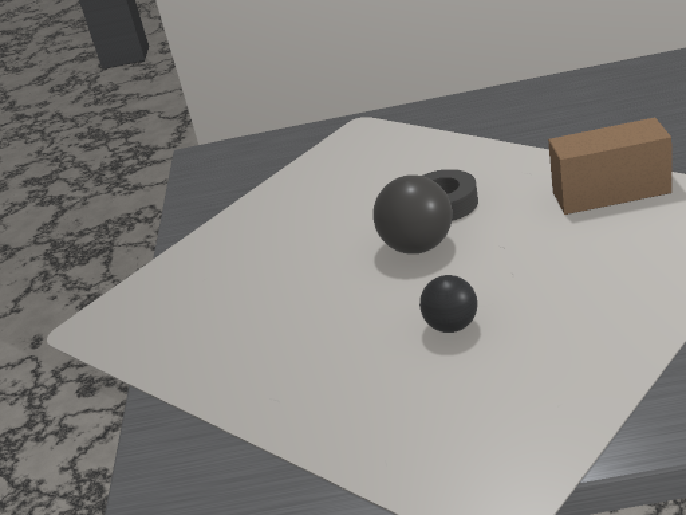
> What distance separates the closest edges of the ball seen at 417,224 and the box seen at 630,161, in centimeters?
~9.5 cm.
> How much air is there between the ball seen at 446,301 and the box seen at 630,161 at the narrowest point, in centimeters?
~14.9 cm.
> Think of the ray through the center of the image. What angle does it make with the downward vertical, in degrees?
~58°.
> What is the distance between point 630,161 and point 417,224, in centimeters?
~18.8 cm.
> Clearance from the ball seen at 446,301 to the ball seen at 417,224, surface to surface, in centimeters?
~6.4 cm.
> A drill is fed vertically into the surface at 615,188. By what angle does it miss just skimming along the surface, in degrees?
~0°.
